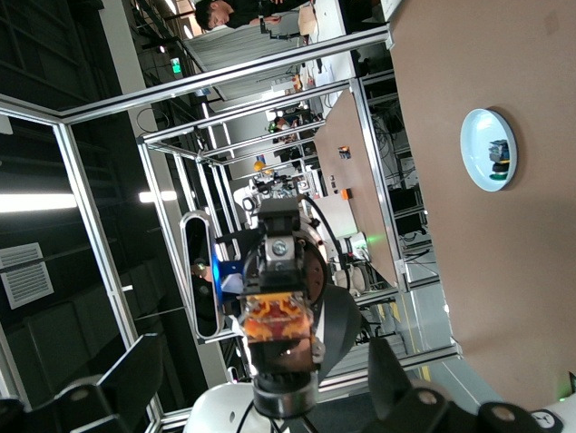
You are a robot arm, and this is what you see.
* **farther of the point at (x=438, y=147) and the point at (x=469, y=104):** point at (x=438, y=147)
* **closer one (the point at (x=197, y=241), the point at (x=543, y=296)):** point at (x=197, y=241)
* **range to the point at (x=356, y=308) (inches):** 17.9
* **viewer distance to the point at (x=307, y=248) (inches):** 12.4
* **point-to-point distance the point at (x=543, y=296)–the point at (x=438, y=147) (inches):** 19.3
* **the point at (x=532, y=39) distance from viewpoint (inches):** 22.8
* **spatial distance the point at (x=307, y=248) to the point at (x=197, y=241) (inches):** 4.2
